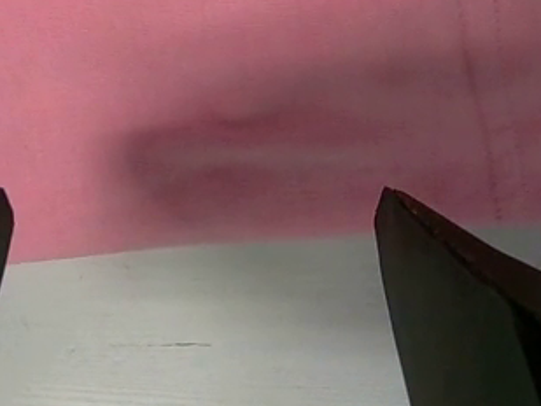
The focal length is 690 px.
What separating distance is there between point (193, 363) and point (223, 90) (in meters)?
0.101

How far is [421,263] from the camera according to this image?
124mm

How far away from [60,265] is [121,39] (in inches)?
3.37

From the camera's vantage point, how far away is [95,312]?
9.21 inches

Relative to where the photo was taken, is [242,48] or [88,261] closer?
[242,48]

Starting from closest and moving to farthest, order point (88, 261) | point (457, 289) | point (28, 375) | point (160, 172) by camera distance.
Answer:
point (457, 289), point (160, 172), point (88, 261), point (28, 375)

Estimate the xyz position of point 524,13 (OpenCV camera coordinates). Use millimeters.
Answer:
(56, -42, 153)

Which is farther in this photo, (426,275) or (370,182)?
(370,182)

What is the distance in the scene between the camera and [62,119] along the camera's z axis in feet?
0.641

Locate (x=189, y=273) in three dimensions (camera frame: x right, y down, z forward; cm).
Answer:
(-2.5, 2.2, 21.5)

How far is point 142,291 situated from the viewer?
223mm

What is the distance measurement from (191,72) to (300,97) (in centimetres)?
2.9

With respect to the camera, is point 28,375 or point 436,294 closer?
point 436,294

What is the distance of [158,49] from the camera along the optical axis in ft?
0.580

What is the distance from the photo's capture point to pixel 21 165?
0.207 m

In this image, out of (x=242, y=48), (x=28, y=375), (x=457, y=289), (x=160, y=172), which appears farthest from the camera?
(x=28, y=375)

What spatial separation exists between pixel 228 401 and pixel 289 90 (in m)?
0.118

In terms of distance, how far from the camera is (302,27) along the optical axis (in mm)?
165

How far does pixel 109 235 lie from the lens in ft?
0.703

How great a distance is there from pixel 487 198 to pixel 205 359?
0.353ft

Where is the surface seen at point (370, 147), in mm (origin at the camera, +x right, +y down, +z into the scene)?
(25, -14, 178)

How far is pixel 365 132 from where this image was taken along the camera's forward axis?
0.579 feet

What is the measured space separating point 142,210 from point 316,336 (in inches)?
2.58
